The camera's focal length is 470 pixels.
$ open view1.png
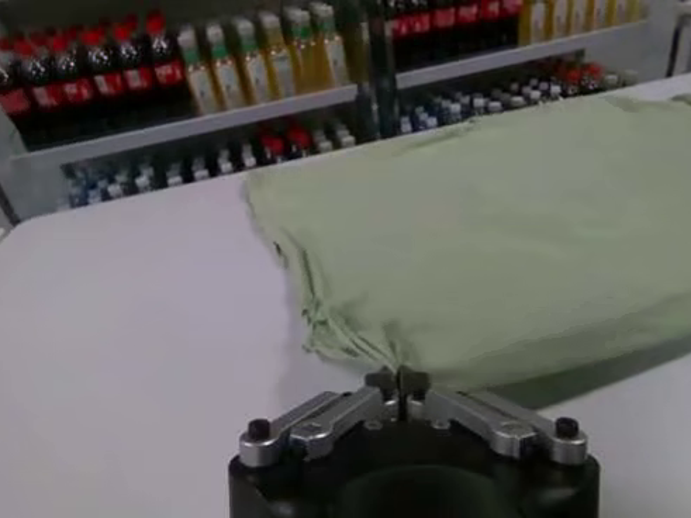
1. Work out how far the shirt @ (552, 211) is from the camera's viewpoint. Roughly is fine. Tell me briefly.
Close to 42cm.
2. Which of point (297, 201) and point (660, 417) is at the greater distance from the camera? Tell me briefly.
My answer is point (297, 201).
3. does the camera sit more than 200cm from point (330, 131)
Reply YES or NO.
NO
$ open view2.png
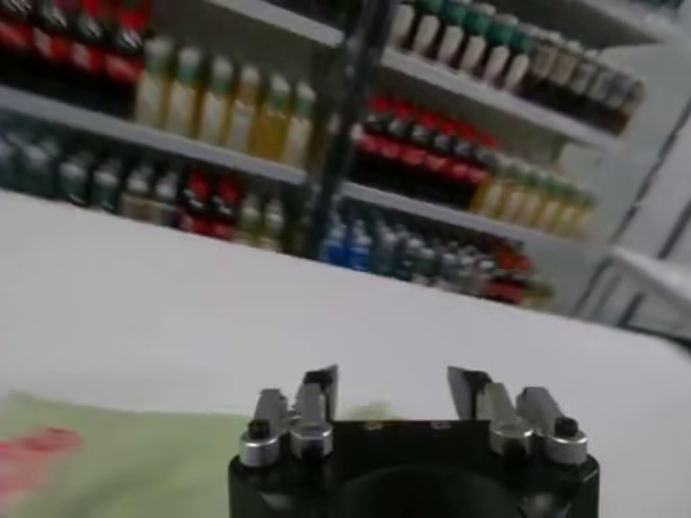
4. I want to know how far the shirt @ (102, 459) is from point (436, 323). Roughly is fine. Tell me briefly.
It comes to 38cm.
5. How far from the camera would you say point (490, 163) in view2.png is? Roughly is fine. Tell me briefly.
It's roughly 141cm from the lens.
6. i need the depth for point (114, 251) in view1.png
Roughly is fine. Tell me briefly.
The depth is 50cm.
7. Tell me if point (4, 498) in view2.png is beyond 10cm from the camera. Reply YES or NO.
YES
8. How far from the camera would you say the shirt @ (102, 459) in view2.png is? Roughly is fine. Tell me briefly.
Depth: 27cm.
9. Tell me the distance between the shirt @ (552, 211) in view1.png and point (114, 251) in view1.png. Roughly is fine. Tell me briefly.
Around 44cm.
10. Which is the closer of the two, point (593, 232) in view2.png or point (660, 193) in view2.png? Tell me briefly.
Going with point (593, 232) in view2.png.
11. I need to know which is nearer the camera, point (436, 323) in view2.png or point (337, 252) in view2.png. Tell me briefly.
The closer one is point (436, 323) in view2.png.
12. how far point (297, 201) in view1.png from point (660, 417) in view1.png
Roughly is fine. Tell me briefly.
Roughly 39cm in a straight line.
